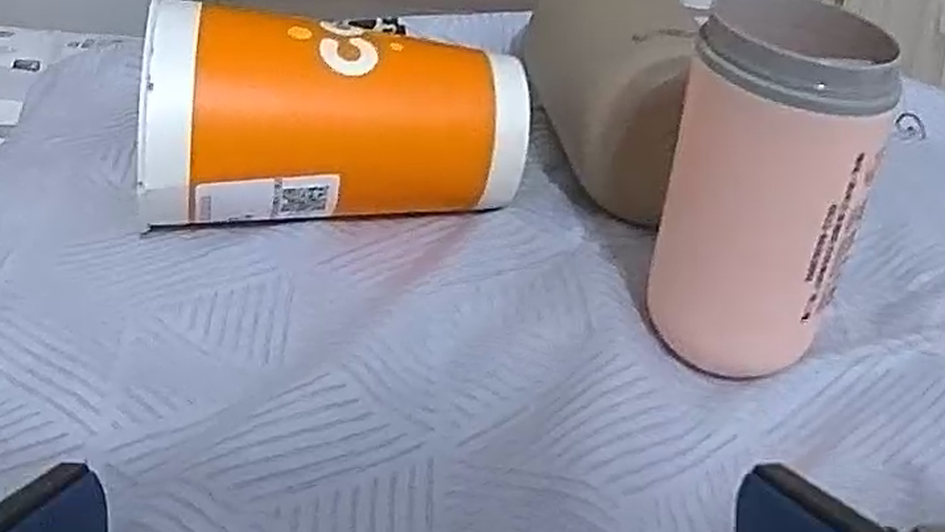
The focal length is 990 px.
Which side of the orange cup at [269, 116] do I nudge, right or left, so it ends up closer to the middle of the image? Answer: Left.
A robot ignoring depth compares the image sizes of the beige cup at [607, 45] and the pink tumbler. Would it overestimate or underestimate the true size of the beige cup at [607, 45] relative to the pink tumbler? Answer: Underestimate.
If this image were projected onto a thin screen and watched from in front of the screen, would the pink tumbler appear to the right or left of the beige cup at [607, 45]? Answer: Right.
Does the beige cup at [607, 45] fall short of being as far from the camera as the pink tumbler? Answer: No.
Which side of the orange cup at [269, 116], left or right, should a spoon go if it must sit between the orange cup at [269, 116] and the pink tumbler in the picture? Answer: Right.
